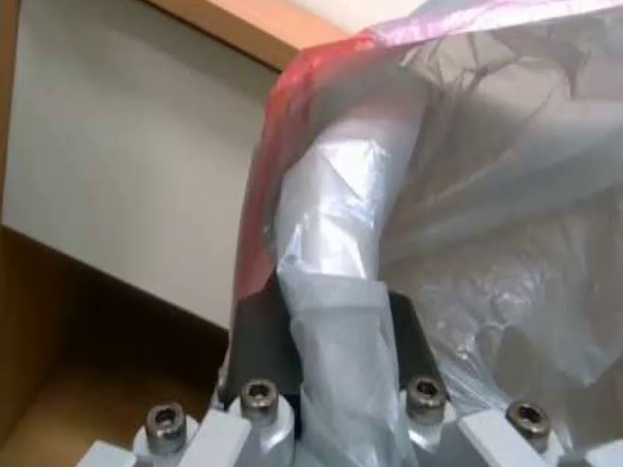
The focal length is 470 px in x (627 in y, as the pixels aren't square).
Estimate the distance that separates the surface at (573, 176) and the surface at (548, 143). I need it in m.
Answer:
0.012 m
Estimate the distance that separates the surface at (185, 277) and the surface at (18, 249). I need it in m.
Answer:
0.139 m
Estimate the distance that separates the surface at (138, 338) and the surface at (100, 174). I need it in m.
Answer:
0.359 m
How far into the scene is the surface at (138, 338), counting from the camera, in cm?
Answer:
61.0 cm
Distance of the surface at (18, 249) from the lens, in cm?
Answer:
33.9 cm
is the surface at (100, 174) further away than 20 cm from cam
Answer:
Yep
